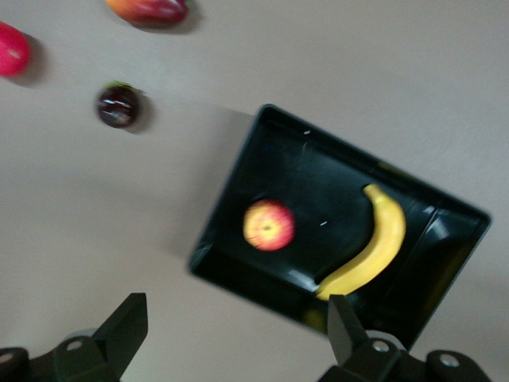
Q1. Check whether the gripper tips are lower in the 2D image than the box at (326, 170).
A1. Yes.

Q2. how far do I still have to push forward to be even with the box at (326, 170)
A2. Around 31.7 centimeters to go.

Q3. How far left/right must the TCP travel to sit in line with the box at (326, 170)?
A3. Close to 11.6 centimeters right.

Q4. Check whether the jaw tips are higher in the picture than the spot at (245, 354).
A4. Yes.

